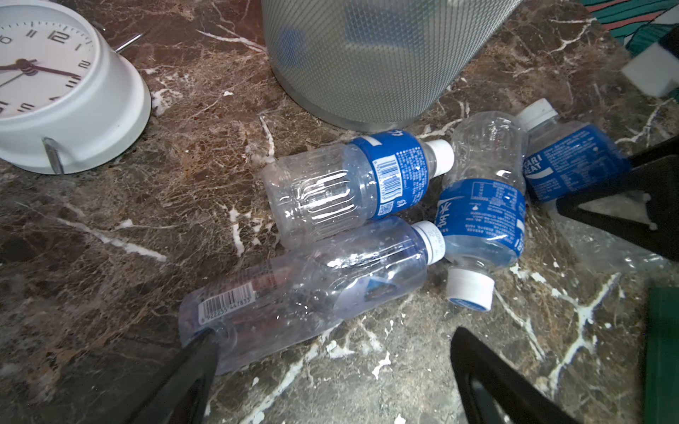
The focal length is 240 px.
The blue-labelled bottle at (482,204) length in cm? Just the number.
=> 16.0
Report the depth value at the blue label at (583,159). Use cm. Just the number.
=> 20.7
